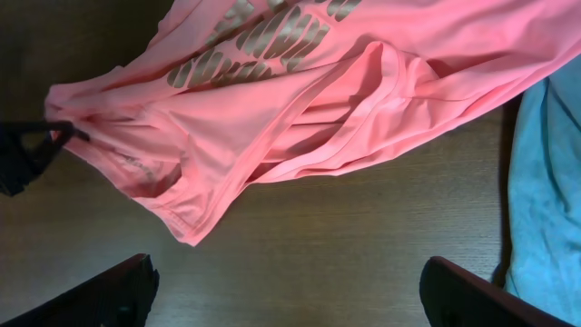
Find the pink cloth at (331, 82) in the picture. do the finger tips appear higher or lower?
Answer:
lower
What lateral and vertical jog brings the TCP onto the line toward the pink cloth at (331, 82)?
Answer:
right 4.2 cm and up 2.2 cm
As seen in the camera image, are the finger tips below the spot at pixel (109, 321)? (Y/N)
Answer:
N
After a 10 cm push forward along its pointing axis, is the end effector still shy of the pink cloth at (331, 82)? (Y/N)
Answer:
Y
